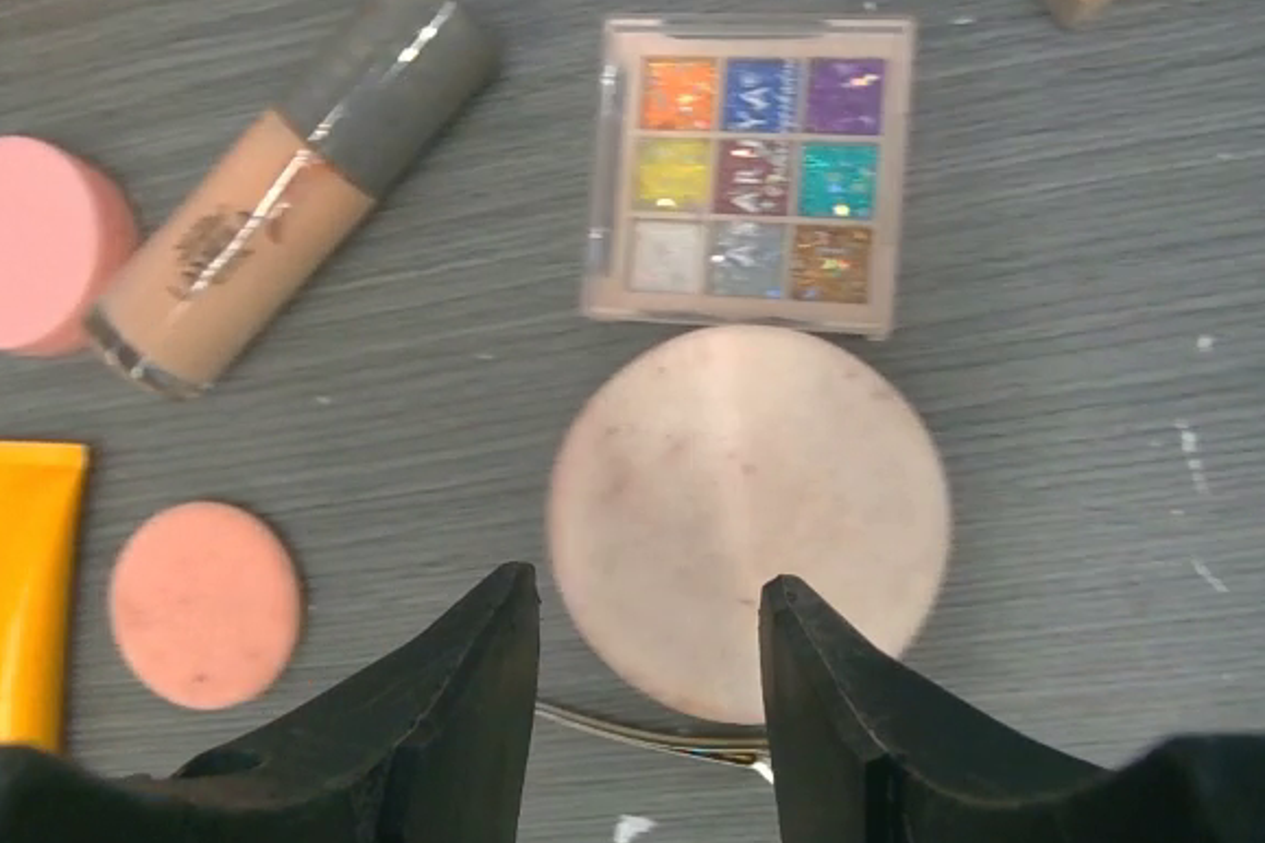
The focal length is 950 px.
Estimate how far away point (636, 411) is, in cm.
21.5
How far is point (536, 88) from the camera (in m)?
0.232
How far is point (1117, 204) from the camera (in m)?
0.209
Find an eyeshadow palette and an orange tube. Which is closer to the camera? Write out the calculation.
Eyeshadow palette: at (754, 103), depth ≈ 21.7 cm
Orange tube: at (3, 481), depth ≈ 24.3 cm
Compare the depths: 21.7 < 24.3
Closer: eyeshadow palette
